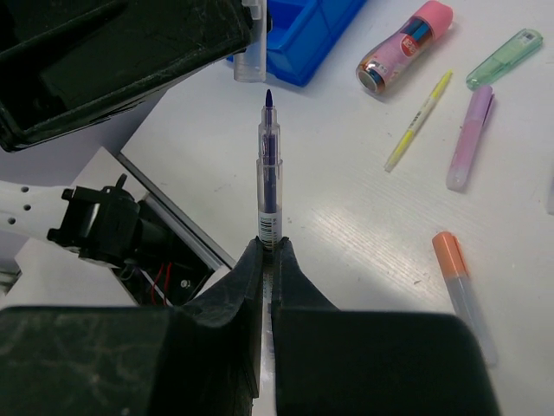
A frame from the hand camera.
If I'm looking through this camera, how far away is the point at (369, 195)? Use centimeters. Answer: About 39.0 cm from the camera.
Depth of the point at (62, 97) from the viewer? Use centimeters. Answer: Estimated at 10.8 cm.
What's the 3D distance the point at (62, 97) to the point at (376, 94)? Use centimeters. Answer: It comes to 39.3 cm.
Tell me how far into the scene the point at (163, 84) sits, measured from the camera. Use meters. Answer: Somewhere near 0.103 m.
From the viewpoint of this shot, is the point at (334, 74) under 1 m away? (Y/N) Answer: Y
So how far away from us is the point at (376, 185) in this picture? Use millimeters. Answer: The point at (376, 185) sits about 391 mm away.
